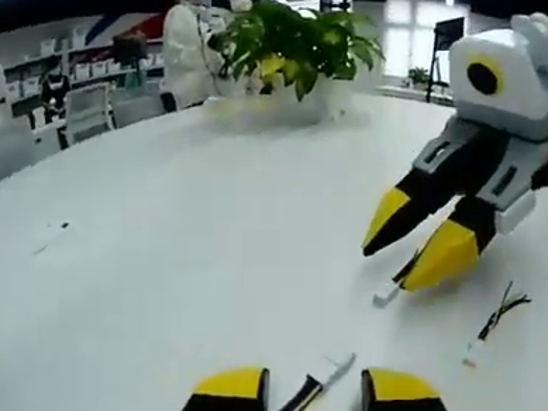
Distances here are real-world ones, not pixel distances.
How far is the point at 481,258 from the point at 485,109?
12.7cm

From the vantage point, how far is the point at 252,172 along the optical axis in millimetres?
398

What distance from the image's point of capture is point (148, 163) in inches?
18.72

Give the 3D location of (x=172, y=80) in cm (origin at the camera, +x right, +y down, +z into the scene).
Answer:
(-54.6, -65.0, 139.9)

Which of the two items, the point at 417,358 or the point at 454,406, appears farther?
the point at 417,358

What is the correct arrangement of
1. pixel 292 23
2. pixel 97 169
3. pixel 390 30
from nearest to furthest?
pixel 97 169
pixel 292 23
pixel 390 30

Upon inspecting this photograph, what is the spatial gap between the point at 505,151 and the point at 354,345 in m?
0.161

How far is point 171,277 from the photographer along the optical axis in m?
0.206

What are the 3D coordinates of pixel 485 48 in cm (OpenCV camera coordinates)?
(12.1, -10.0, 12.7)

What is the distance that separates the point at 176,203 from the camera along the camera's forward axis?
0.322 m

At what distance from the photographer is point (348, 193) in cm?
32.5

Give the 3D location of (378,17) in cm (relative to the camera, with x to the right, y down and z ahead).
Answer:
(172.7, -350.0, 440.5)

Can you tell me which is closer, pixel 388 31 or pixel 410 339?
pixel 410 339

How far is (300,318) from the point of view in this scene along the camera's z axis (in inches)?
6.55

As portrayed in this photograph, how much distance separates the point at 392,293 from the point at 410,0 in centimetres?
580.5

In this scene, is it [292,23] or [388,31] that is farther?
[388,31]

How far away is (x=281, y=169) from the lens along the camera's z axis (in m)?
0.404

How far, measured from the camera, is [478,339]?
0.132 meters

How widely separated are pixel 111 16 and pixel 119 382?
624.8 centimetres

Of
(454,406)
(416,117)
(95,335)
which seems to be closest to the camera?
(454,406)

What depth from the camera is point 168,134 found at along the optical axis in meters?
0.689

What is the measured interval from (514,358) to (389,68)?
215.19 inches

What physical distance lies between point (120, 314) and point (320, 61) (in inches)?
24.02
